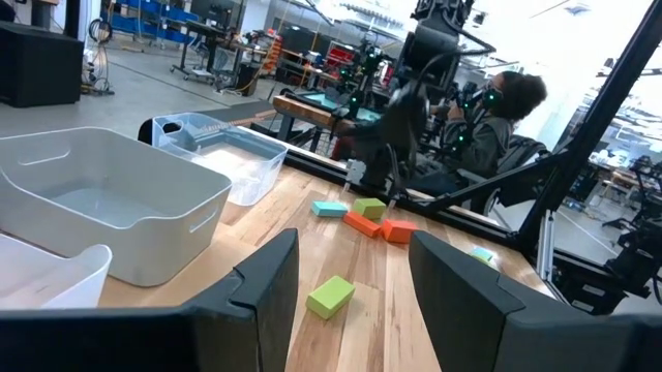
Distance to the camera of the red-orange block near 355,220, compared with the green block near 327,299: farther.
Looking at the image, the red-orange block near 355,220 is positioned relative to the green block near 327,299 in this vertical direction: up.
